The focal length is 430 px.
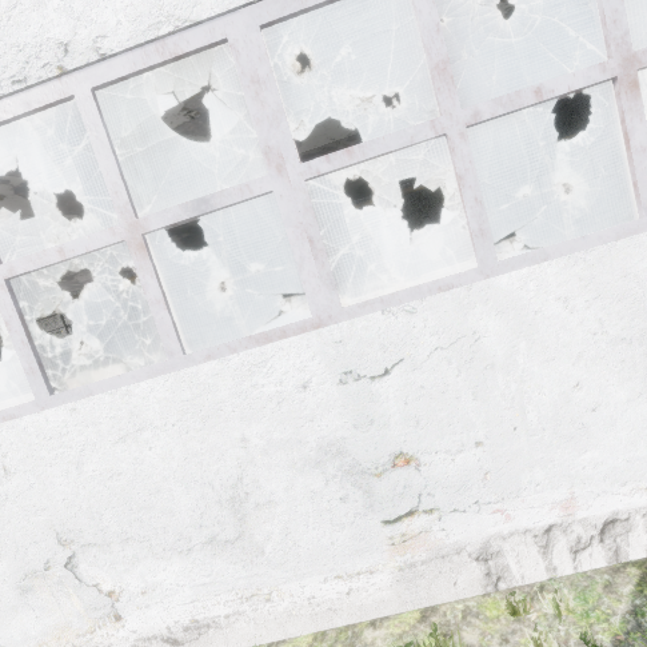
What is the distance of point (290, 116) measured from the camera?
997 centimetres

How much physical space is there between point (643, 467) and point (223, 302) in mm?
8607

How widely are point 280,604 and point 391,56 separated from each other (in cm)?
936

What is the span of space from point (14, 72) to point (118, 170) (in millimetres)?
1062

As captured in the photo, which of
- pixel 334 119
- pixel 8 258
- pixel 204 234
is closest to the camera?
pixel 334 119

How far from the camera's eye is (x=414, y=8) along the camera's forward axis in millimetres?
3416

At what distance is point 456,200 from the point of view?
20985mm

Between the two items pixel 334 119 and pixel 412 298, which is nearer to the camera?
pixel 412 298

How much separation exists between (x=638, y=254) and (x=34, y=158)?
9.71 meters

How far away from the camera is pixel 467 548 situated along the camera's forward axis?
11.9ft

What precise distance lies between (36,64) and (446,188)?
19.7 meters

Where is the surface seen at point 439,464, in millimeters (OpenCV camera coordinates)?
(999, 1226, 3580)

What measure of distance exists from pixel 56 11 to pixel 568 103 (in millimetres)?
16228

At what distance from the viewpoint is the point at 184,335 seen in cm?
1039

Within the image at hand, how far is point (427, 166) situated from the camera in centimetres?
1881

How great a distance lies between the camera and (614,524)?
11.6 ft

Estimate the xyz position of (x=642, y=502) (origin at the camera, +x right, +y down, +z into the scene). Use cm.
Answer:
(271, 153, 349)

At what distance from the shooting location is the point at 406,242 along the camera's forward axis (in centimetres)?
2127

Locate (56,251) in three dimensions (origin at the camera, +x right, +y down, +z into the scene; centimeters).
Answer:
(-225, -59, 369)

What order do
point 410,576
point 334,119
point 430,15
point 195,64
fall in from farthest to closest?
point 334,119, point 195,64, point 410,576, point 430,15

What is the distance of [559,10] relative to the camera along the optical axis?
8.92 meters

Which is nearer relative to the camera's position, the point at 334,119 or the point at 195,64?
the point at 195,64
